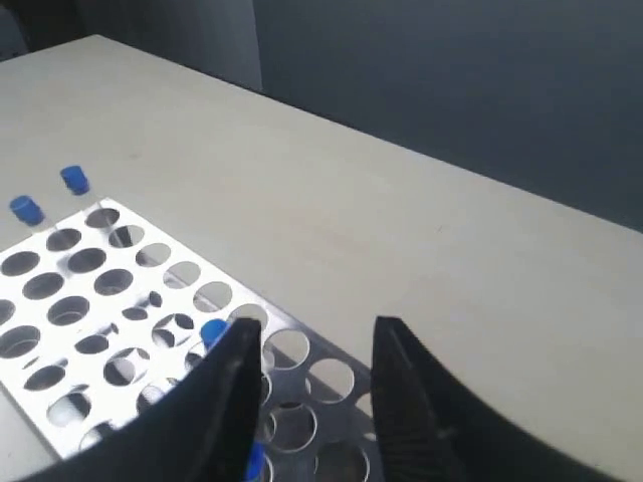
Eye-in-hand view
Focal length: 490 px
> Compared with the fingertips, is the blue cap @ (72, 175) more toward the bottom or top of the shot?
top
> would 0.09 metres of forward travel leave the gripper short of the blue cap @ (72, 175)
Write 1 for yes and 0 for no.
1
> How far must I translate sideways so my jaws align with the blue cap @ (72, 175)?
14.2 centimetres to the left
